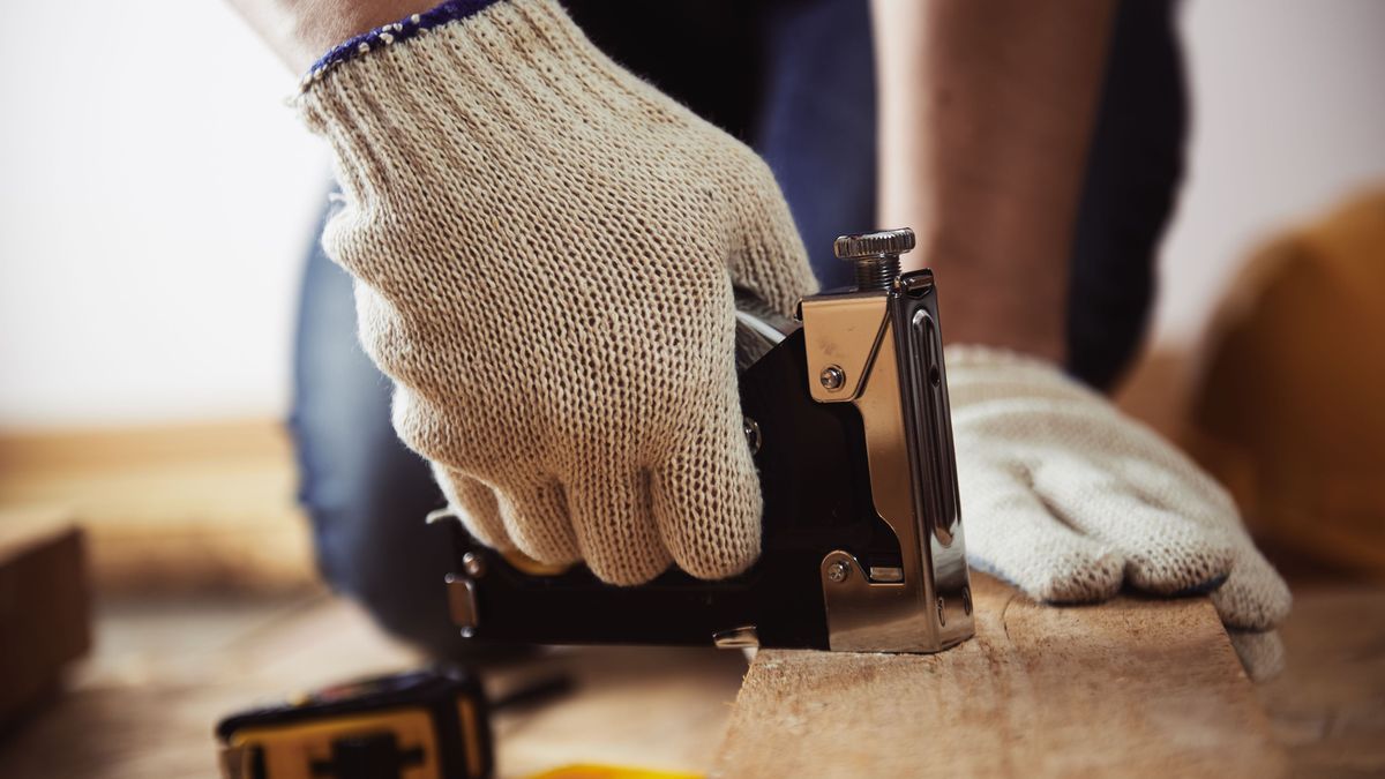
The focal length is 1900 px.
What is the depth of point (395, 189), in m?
0.504
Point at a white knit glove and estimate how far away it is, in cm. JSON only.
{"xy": [1099, 502], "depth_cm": 54.9}
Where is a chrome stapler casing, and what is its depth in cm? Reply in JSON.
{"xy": [817, 504], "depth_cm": 51.6}
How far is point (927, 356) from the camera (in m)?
0.501
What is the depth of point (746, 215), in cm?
51.5
